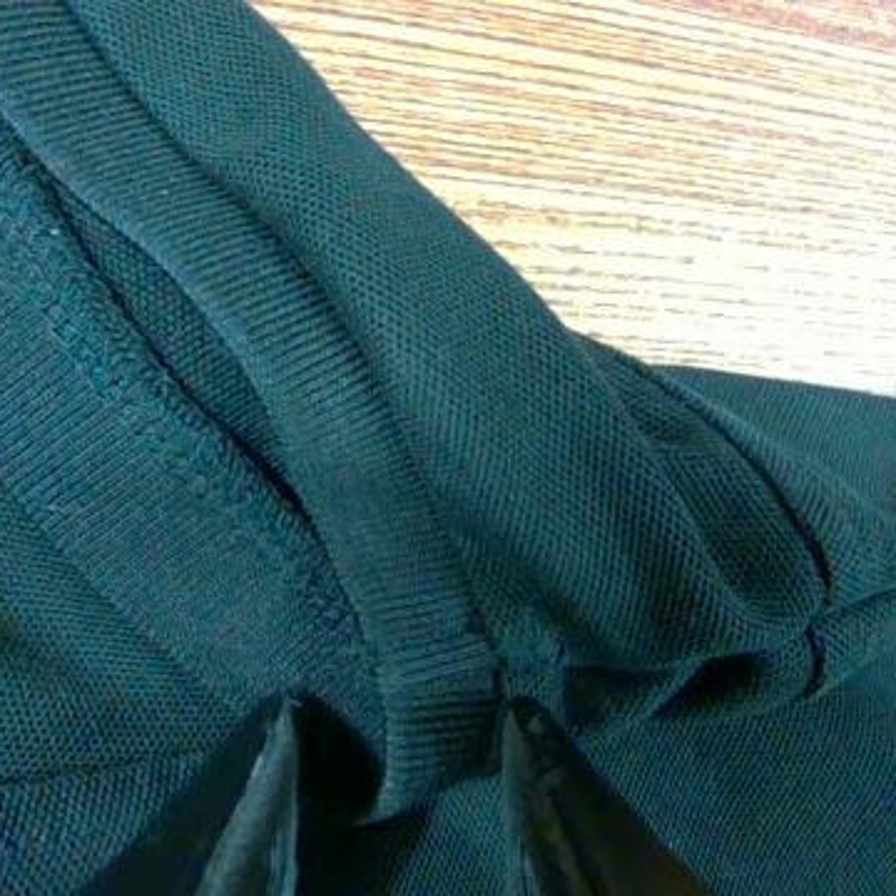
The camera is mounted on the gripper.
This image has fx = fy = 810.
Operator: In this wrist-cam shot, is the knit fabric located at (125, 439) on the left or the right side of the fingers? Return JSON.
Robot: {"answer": "left"}
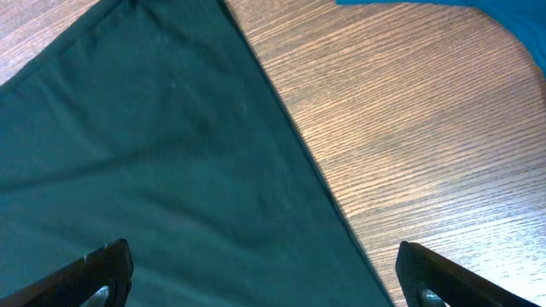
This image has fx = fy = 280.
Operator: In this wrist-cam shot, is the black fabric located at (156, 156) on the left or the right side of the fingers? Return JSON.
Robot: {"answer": "left"}
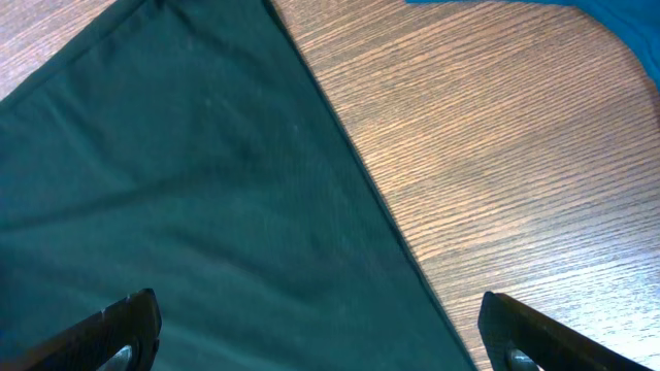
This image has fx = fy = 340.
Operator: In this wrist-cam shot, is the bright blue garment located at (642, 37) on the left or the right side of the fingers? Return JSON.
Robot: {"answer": "right"}
